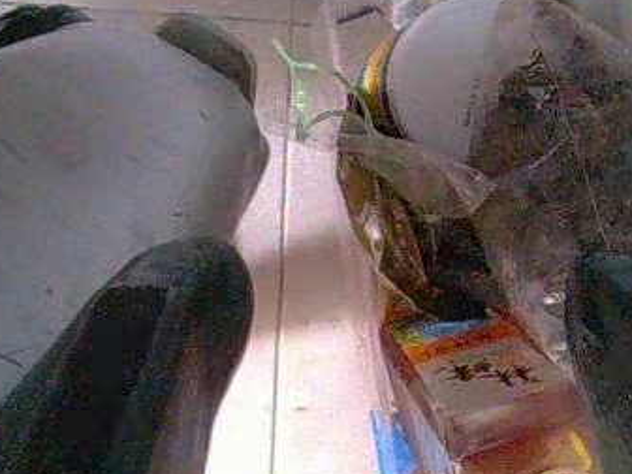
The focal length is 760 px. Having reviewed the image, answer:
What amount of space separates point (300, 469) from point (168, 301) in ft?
1.789

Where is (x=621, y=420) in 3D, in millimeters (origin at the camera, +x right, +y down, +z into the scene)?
(35, 21, 88)

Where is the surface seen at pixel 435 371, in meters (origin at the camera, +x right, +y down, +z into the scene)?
(0.047, 0.053, 0.299)

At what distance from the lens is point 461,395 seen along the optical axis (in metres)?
0.280

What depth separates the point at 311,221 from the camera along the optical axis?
570mm

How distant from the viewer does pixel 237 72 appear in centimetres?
22.0

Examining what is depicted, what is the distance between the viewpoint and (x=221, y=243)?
98 millimetres

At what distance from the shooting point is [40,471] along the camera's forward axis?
61 millimetres

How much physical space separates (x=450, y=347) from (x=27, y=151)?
219 mm

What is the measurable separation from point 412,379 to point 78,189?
20.9cm

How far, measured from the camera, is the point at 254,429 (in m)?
0.589

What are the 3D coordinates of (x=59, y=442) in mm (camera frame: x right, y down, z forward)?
(-21, 17, 63)

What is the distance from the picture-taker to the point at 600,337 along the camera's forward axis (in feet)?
0.305

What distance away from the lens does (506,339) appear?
30.8 centimetres

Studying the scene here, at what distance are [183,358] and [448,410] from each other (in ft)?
0.702

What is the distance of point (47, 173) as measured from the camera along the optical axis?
0.416 ft
